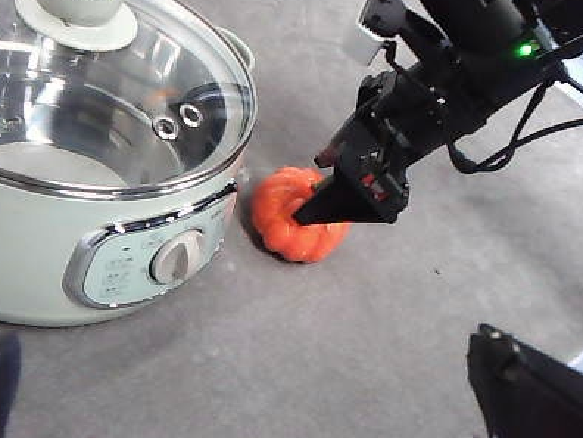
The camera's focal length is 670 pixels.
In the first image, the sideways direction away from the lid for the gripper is right.
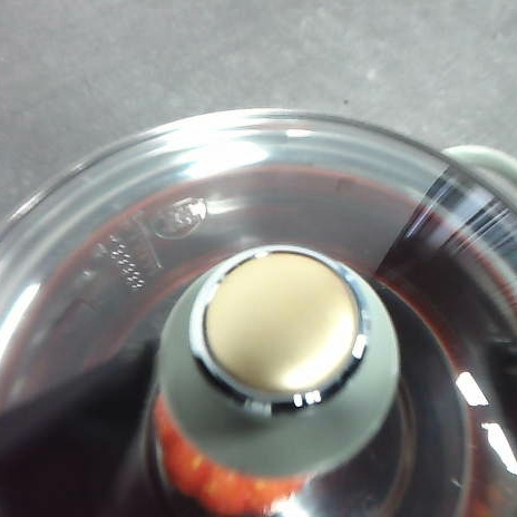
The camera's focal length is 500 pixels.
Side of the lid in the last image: right.
